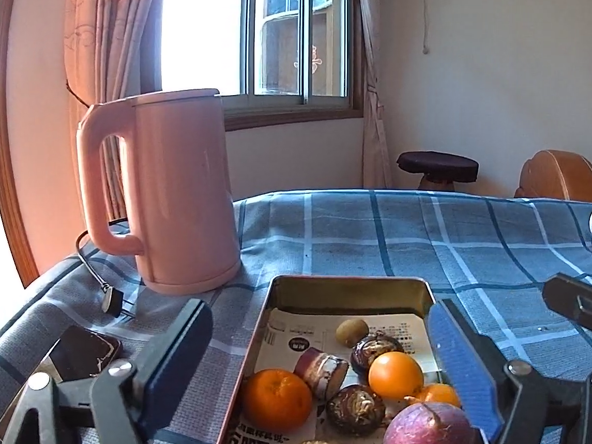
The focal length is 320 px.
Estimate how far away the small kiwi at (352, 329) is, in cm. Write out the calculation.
Real span ≈ 3.0 cm
Edges: (338, 342), (364, 320)
Span in the image = √((364 - 338)² + (342 - 320)²) = 34 px
Distance from the camera = focal length × real span / span in the image = 320 × 3.0 / 34 = 28.2 cm
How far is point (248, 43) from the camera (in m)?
1.336
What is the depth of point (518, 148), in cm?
211.5
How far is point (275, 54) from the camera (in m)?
1.603
